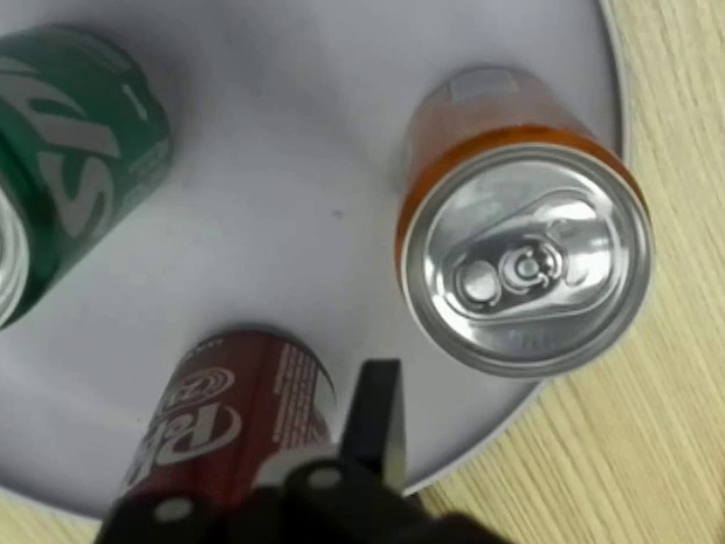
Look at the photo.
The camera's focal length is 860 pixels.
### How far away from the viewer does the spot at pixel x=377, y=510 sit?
108 millimetres

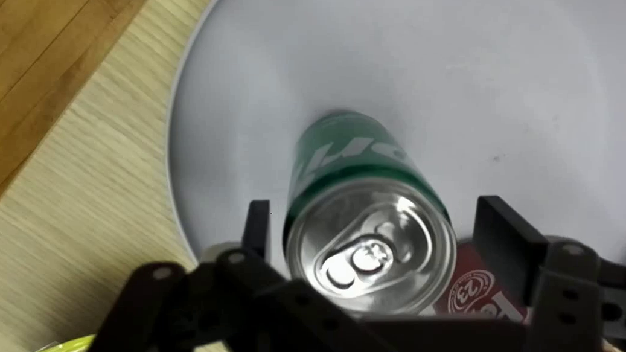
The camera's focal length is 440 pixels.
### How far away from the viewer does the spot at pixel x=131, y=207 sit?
253 millimetres

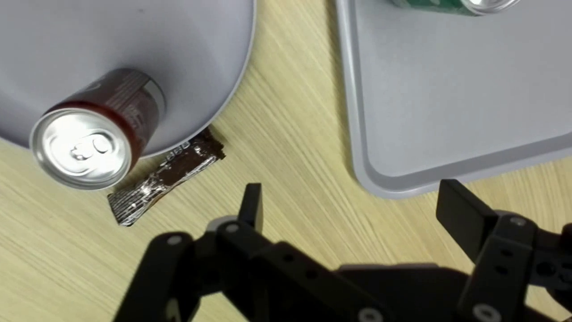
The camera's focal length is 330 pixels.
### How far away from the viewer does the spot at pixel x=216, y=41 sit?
274 millimetres

